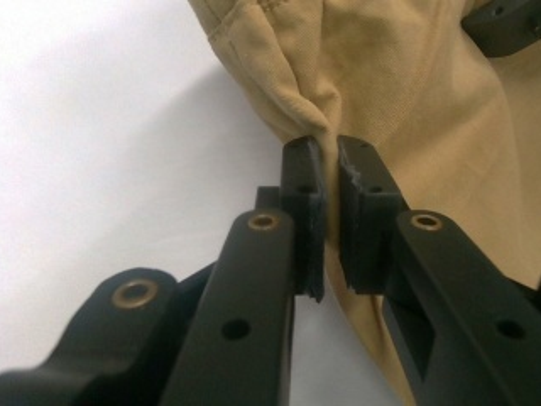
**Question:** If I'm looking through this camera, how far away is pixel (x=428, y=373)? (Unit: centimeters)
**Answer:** about 6.1 centimeters

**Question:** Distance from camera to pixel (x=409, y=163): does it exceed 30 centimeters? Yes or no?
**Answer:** no

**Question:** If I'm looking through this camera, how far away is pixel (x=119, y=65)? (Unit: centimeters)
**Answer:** about 16.2 centimeters

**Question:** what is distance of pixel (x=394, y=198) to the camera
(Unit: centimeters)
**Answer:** about 7.9 centimeters

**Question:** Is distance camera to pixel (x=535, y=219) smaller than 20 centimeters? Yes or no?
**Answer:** yes

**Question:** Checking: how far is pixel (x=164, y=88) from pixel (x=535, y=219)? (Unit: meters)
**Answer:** about 0.164 meters

